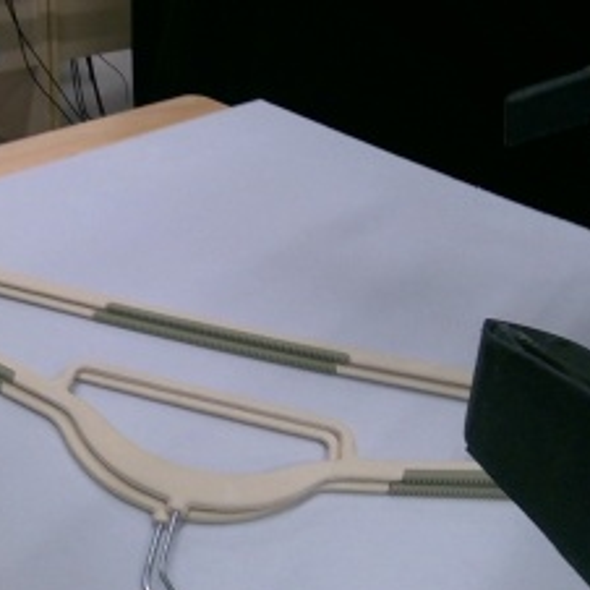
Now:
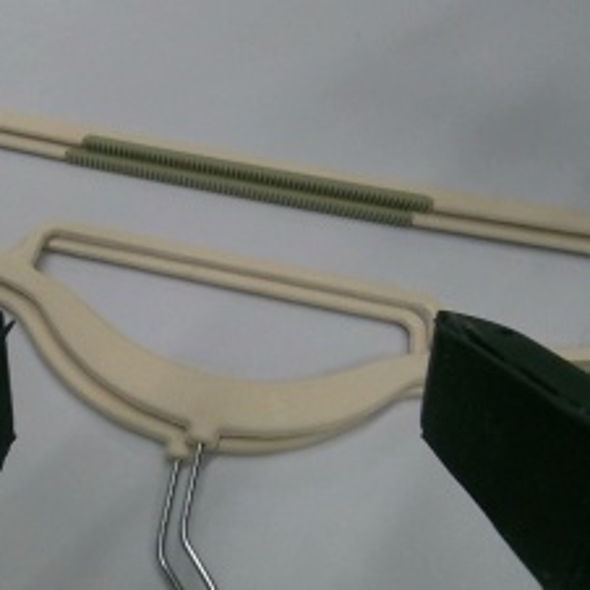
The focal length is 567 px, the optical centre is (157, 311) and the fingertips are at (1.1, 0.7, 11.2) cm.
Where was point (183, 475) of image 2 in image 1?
[163, 533]
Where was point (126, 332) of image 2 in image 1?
[129, 438]
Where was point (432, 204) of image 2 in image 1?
[349, 359]
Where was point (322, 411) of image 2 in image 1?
[262, 494]
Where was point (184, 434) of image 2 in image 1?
[165, 505]
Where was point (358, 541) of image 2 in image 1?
[284, 584]
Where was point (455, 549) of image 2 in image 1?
out of view
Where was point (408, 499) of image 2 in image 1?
[321, 559]
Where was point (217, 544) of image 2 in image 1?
[186, 583]
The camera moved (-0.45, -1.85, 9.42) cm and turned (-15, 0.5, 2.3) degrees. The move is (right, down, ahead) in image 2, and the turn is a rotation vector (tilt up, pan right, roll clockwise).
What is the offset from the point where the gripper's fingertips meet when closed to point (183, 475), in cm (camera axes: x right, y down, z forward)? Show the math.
Same point in image 1: (163, 533)
Lens distortion: small
Corrected for the turn = (163, 533) rotated by (15, -0.5, -2.3) degrees = (163, 374)
Shift in y = 374 − 475 = -101 px
Pixels from centre = 374 − 311 = 63 px
Depth = (focal length × move down − pixels from centre × move ahead) ÷ shift = (567 × (-1.85) − 63 × 9.42) ÷ (-101) = (-1048.95 − 593.46) ÷ (-101) = -1642.41 ÷ (-101) = 16.3 cm
Right of the camera = (x − centre x) × depth ÷ focal length = (183 − 157) × 16.3 ÷ 567 = 0.7 cm
Down from the camera = (y − centre y) × depth ÷ focal length = (475 − 311) × 16.3 ÷ 567 = 4.7 cm
From the fingertips = (right, down, depth) − fingertips = (0.7, 4.7, 16.3) − (1.1, 0.7, 11.2) = (-0.4, 4.0, 5.1) cm
Is that point where the fingertips would close? no
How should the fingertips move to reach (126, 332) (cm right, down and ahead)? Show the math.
Same point in image 1: (129, 438)
Lens distortion: small
Corrected for the turn = (129, 438) rotated by (15, -0.5, -2.3) degrees = (127, 289)
Shift in y = 289 − 332 = -43 px
Pixels from centre = 289 − 311 = -22 px
Depth = (focal length × move down − pixels from centre × move ahead) ÷ shift = (567 × (-1.85) − (-22) × 9.42) ÷ (-43) = (-1048.95 − (-207.24)) ÷ (-43) = -841.71 ÷ (-43) = 19.6 cm
Right of the camera = (x − centre x) × depth ÷ focal length = (126 − 157) × 19.6 ÷ 567 = -1.1 cm
Down from the camera = (y − centre y) × depth ÷ focal length = (332 − 311) × 19.6 ÷ 567 = 0.7 cm
From the fingertips = (right, down, depth) − fingertips = (-1.1, 0.7, 19.6) − (1.1, 0.7, 11.2) = (-2.2, 0.0, 8.4) cm
Is that point where the fingertips would close? no
